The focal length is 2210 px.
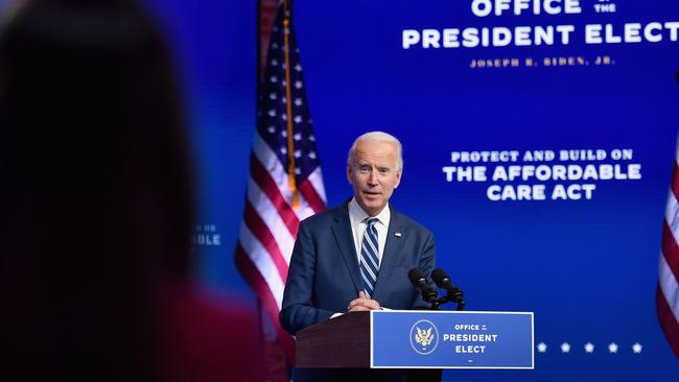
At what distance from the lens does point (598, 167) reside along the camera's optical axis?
43.9 feet

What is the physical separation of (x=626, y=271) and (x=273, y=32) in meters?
2.73

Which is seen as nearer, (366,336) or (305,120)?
(366,336)

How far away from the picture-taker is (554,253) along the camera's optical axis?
1354cm

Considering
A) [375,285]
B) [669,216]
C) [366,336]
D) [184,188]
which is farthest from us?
[669,216]

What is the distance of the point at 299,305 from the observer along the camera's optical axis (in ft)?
26.7

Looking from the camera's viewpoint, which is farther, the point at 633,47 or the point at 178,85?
the point at 633,47

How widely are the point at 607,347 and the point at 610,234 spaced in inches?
27.0

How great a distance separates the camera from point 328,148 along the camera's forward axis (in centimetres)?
1405

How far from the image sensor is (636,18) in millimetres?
13477

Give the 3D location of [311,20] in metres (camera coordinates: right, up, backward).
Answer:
(-0.18, 1.11, -14.27)

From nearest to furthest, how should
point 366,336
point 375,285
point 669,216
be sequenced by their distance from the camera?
point 366,336, point 375,285, point 669,216

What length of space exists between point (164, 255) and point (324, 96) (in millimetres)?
12961

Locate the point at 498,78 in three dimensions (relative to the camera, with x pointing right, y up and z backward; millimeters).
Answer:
(989, 697, -13695)

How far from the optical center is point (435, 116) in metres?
13.8

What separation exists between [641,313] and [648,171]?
86 centimetres

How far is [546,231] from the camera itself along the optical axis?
1353 cm

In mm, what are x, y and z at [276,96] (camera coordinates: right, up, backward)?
(-404, 605, -14109)

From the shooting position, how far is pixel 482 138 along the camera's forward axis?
44.8 feet

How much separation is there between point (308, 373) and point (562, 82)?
20.0 feet

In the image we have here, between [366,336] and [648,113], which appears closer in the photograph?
[366,336]

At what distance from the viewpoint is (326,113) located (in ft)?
46.3

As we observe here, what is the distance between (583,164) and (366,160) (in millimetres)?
4826
